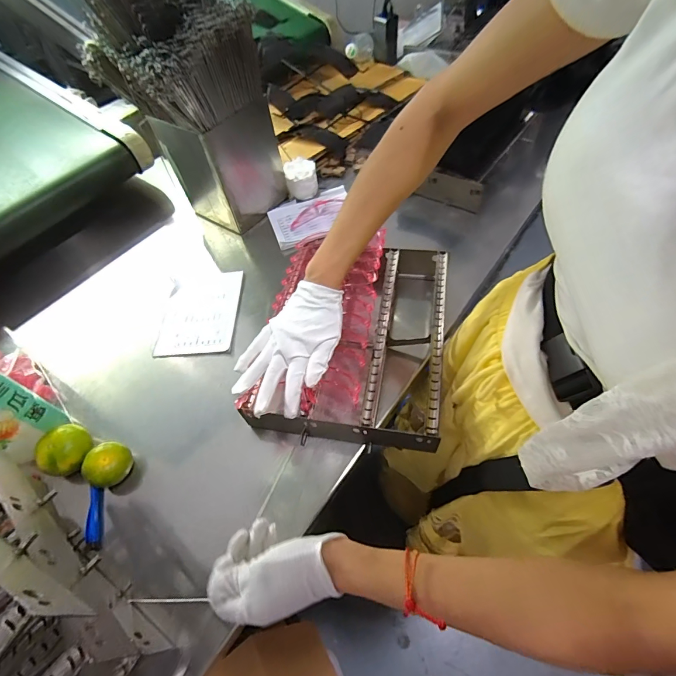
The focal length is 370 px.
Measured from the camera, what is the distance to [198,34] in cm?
50.9

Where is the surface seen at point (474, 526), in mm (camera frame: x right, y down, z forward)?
(174, 239, 468)

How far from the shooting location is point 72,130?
2.634ft

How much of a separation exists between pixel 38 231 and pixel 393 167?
2.412 feet

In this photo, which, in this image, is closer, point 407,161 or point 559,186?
point 559,186

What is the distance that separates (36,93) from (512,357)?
1.15 meters

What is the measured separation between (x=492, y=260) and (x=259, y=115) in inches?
46.23

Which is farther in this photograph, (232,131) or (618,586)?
(232,131)

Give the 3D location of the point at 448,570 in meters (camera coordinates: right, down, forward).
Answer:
(0.091, 0.190, 0.302)

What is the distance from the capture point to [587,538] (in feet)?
1.03

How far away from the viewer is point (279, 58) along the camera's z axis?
1.02m

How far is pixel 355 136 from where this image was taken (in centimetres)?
90.0

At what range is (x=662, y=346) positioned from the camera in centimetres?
16.2

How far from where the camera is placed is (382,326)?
20.15 inches

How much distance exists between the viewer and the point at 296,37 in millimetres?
1050

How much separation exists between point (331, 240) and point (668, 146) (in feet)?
1.01

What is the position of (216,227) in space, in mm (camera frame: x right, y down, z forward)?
(-260, -235, 785)

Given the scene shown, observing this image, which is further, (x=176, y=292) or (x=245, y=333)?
(x=176, y=292)

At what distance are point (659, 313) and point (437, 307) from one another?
14.32 inches

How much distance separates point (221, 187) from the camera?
66.9 centimetres

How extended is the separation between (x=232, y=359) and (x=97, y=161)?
1.818 feet

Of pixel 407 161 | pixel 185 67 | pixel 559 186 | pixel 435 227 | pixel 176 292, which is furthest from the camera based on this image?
pixel 435 227

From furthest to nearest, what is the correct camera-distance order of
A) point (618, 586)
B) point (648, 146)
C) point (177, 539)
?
point (177, 539) → point (618, 586) → point (648, 146)
